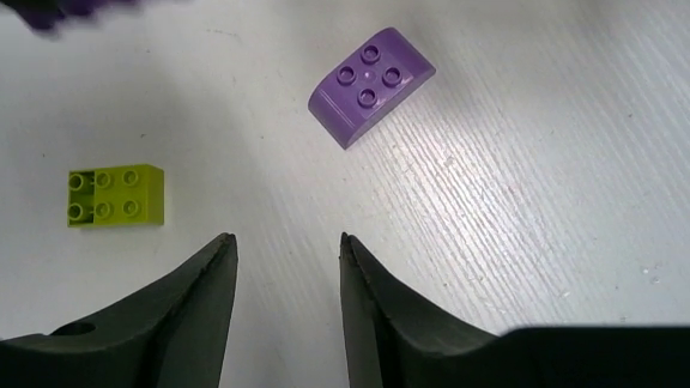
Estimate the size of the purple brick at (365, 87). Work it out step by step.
Real size ~ 6.0 cm
Edges: (323, 124), (413, 46)
Size in pixels = sqrt((413 - 323)**2 + (124 - 46)**2) = 119 px
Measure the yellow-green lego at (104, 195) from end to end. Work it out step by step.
Real size ~ 5.1 cm
Edges: (69, 197), (163, 194)
Size in pixels = sqrt((163 - 69)**2 + (197 - 194)**2) = 94 px
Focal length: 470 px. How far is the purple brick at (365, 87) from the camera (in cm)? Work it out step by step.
Distance = focal length * real size / size in pixels = 470 * 6.0 / 119 = 23.7 cm
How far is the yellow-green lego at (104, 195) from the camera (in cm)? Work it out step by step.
Distance = focal length * real size / size in pixels = 470 * 5.1 / 94 = 25.5 cm
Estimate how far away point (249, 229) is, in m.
0.254
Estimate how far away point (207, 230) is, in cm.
25.8
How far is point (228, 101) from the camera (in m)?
0.267
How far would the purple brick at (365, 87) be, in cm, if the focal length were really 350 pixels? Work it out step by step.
Distance = focal length * real size / size in pixels = 350 * 6.0 / 119 = 17.6 cm
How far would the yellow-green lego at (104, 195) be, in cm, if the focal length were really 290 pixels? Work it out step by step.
Distance = focal length * real size / size in pixels = 290 * 5.1 / 94 = 15.7 cm
